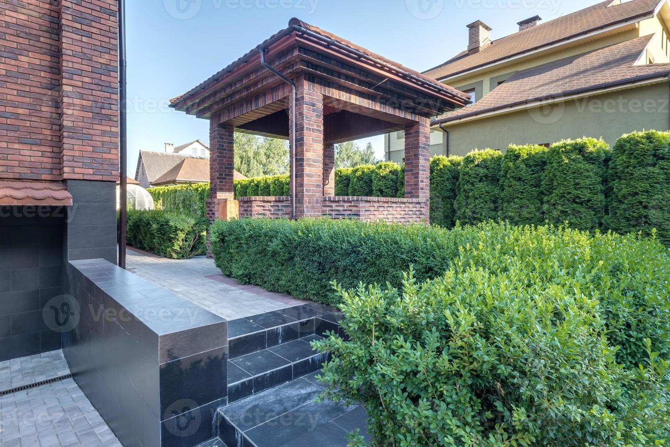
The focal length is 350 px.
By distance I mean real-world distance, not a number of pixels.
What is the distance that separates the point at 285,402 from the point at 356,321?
1.30 meters

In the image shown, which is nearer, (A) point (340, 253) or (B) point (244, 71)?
(A) point (340, 253)

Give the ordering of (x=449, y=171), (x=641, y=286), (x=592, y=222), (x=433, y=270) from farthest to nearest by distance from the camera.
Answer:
1. (x=449, y=171)
2. (x=592, y=222)
3. (x=433, y=270)
4. (x=641, y=286)

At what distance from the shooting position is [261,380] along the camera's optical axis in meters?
2.66

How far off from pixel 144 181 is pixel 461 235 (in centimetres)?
3707

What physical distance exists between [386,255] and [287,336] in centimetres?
124

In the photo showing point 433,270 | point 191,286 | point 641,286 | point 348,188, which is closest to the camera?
point 641,286

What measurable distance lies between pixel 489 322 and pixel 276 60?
5.25m

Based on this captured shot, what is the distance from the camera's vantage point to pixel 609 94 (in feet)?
29.9

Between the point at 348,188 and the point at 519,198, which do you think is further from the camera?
the point at 348,188

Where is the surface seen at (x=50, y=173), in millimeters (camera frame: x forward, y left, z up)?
(4090, 3297, 583)

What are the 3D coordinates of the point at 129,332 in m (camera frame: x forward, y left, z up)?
(2.20, 1.28, -0.68)

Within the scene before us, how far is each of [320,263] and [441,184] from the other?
18.4 ft

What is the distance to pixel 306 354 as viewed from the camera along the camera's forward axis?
3107 millimetres

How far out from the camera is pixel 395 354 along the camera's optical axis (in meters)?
1.39

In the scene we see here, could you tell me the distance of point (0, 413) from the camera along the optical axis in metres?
3.06

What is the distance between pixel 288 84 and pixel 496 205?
5172mm

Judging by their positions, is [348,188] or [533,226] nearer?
[533,226]

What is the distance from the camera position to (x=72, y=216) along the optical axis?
3.92 m

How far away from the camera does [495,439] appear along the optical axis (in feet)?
3.67

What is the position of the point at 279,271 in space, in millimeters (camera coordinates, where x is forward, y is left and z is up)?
(4699, 743, -634)

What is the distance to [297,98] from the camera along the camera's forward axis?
18.5ft

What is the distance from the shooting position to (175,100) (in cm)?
759
